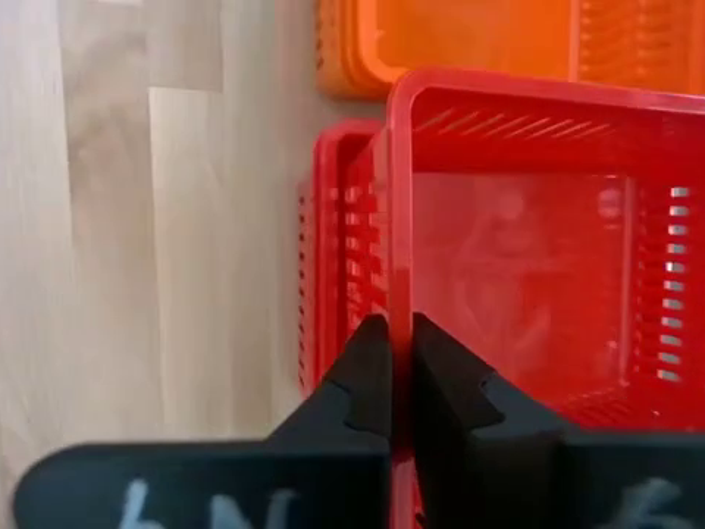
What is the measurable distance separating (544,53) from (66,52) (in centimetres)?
33.8

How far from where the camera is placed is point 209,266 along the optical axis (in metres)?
0.33

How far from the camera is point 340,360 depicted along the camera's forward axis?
8.2 cm

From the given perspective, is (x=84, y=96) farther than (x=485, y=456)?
Yes

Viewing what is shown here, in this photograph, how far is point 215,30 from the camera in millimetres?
314

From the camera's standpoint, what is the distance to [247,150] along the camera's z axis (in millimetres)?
331

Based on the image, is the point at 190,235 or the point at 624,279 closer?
the point at 624,279

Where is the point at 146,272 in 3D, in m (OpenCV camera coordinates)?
(-0.136, 0.005, 0.311)

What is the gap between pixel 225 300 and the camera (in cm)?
33.4

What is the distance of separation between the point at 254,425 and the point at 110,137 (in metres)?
0.22

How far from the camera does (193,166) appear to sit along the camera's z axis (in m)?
0.32

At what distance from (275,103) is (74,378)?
0.23 m

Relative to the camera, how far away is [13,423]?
28.7 centimetres

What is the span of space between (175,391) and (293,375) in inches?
3.33

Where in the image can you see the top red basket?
(538,279)

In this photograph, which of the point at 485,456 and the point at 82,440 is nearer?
the point at 485,456

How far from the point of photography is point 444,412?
68mm

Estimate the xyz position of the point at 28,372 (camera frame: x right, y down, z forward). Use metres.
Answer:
(-0.200, 0.067, 0.288)
